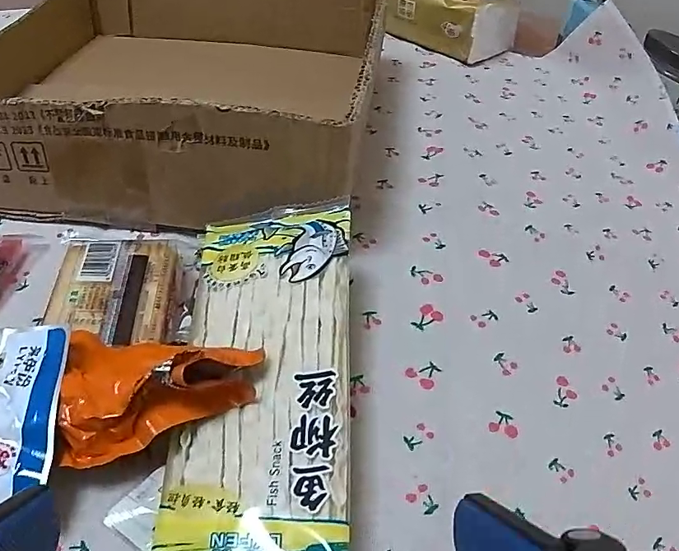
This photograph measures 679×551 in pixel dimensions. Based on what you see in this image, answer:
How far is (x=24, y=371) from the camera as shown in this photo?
8.13 inches

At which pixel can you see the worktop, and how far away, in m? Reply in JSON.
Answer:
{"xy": [527, 250], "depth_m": 0.340}

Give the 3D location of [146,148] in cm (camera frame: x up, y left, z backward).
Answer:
(6.2, 9.0, -27.8)

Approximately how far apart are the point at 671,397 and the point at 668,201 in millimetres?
190

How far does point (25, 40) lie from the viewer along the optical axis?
0.38 meters

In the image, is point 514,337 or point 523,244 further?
point 523,244

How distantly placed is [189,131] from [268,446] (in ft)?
0.49

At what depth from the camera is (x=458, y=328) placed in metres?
0.29

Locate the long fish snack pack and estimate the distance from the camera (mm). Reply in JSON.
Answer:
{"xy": [272, 414], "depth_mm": 204}

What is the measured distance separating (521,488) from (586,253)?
16.8 centimetres

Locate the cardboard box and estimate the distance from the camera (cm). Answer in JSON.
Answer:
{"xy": [149, 151], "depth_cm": 28.0}

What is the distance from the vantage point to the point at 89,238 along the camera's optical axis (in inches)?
12.14

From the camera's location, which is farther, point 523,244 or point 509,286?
point 523,244

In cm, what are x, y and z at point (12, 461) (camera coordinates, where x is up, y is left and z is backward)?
(-6.5, 11.5, -18.8)

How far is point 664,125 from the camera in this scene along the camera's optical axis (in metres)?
0.43

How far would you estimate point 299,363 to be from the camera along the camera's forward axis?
0.712 ft

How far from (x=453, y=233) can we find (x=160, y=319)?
0.560ft

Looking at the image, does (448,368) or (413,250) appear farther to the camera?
(413,250)

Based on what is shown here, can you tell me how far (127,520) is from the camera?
0.643ft

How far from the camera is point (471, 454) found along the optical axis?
0.24m
